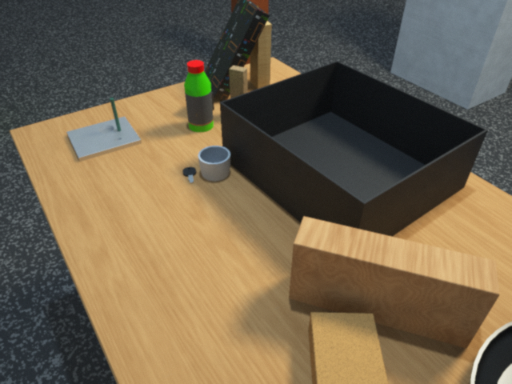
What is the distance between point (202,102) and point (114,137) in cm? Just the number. 18.1
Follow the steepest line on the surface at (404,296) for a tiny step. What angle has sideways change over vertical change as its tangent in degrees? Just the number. 0
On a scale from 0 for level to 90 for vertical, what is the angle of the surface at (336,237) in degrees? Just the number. 0
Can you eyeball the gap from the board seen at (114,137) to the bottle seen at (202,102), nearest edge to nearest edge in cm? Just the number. 10.0
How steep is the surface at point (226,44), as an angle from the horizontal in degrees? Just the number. 59
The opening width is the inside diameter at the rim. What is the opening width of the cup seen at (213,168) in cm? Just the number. 4.8
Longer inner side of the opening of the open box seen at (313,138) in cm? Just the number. 30.9
